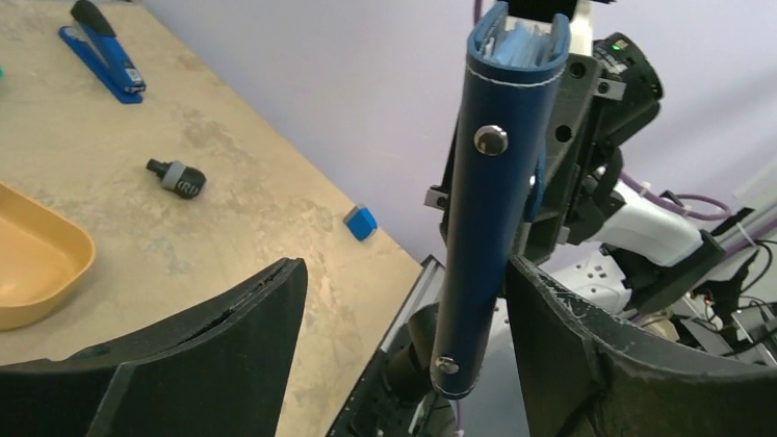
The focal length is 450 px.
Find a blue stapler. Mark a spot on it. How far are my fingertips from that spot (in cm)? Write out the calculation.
Where the fingertips would meet: pixel (404, 267), depth ≈ 14.8 cm
Blue stapler: pixel (88, 36), depth ≈ 60.6 cm
Forward = object depth - fingertip depth = 60.6 - 14.8 = 45.8 cm
Right of the fingertips ≈ -45.7 cm
Down from the fingertips ≈ -23.7 cm
Total distance = sqrt(forward^2 + right^2 + down^2) = sqrt(45.8^2 + (-45.7)^2 + (-23.7)^2) = 68.9 cm
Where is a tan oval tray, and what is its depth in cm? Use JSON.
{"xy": [36, 249], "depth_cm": 41.3}
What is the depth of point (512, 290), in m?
0.134
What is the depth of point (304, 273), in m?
0.147
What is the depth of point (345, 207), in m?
0.801
